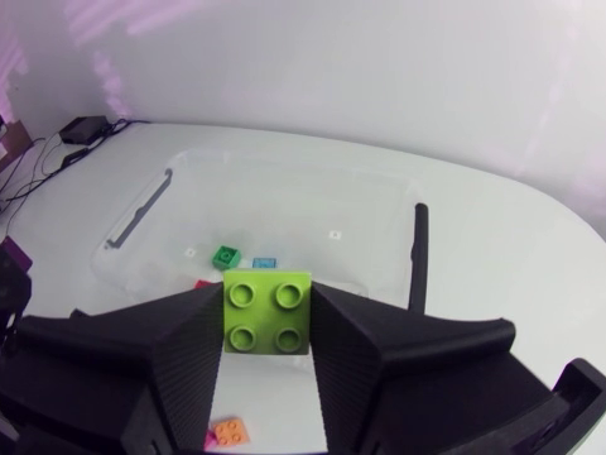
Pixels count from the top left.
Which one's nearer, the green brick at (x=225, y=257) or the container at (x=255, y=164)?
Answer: container
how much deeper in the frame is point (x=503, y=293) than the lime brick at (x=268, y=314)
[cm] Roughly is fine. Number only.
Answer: 25
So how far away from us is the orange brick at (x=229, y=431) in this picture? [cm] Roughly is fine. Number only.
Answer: 25
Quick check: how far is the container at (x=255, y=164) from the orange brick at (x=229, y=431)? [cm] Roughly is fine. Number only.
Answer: 30
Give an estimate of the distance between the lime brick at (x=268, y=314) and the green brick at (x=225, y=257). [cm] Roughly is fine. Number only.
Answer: 33
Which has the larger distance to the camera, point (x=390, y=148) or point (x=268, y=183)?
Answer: point (x=390, y=148)
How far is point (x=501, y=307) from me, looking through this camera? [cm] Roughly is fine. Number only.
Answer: 34
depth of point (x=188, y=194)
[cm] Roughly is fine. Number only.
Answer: 34
